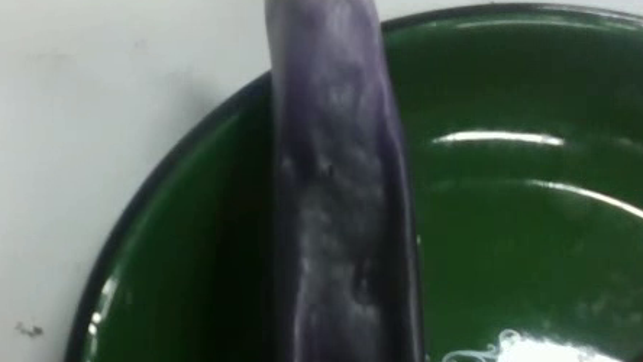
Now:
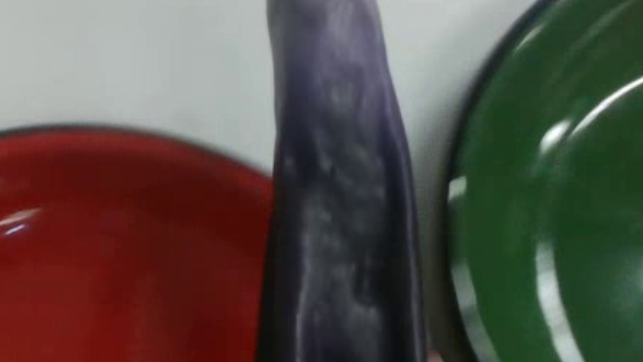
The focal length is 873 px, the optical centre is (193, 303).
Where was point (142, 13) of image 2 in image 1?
out of view
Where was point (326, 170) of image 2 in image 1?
moved
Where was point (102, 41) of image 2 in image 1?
out of view
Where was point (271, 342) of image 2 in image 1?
moved
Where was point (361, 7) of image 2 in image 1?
moved
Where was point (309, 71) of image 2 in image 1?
moved
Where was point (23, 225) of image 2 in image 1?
out of view
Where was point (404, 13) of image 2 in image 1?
[87, 127]
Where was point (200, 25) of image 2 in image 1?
out of view
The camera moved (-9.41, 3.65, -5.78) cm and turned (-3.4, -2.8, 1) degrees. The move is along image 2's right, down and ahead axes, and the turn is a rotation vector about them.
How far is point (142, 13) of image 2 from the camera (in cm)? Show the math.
In image 1: out of view, so can't triangulate
Depth ≈ 32.6 cm
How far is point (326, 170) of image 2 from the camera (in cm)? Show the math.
In image 1: it moved, so can't triangulate
Depth ≈ 16.5 cm
